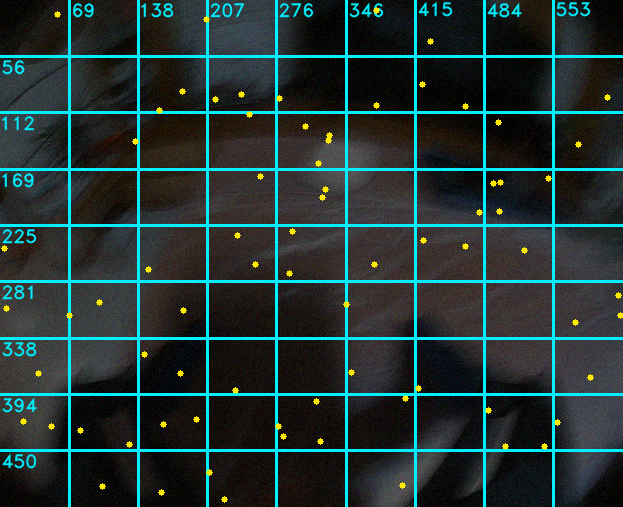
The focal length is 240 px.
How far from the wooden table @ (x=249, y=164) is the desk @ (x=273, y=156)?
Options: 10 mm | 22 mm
22 mm
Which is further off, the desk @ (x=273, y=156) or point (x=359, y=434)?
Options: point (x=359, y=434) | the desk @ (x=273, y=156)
the desk @ (x=273, y=156)
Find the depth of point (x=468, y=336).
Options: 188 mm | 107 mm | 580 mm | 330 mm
107 mm
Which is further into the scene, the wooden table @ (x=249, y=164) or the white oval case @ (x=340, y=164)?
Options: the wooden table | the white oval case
the wooden table
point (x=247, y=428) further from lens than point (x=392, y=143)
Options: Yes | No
No
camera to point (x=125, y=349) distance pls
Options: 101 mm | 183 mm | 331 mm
101 mm
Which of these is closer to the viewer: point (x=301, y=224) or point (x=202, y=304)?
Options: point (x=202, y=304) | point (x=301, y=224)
point (x=202, y=304)
